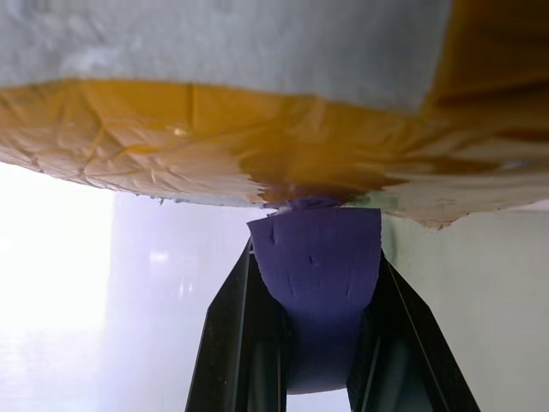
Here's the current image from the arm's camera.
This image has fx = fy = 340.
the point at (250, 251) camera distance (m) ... 0.070
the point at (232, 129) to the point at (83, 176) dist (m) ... 0.052
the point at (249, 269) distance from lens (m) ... 0.068
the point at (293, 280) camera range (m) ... 0.063
